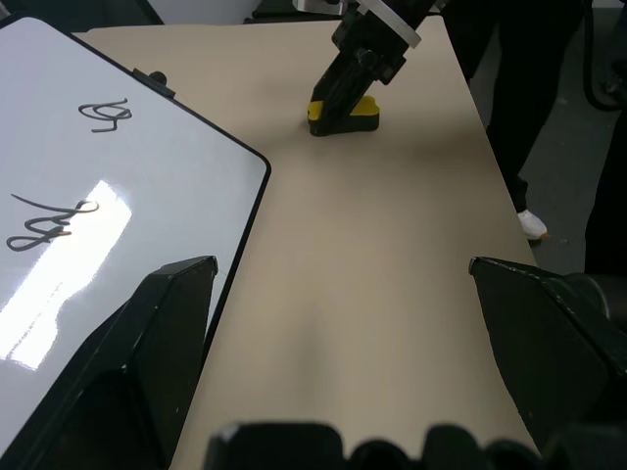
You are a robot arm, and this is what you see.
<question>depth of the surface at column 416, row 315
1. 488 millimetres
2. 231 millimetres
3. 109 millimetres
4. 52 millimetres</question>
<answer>2</answer>
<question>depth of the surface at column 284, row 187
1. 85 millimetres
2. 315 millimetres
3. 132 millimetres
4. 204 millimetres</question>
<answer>2</answer>
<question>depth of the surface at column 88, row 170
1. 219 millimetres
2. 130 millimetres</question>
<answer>1</answer>
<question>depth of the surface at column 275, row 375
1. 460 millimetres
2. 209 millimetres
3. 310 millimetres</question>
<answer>2</answer>
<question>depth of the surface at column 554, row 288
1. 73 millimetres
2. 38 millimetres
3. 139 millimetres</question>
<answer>1</answer>
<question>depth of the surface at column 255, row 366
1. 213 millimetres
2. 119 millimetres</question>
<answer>1</answer>
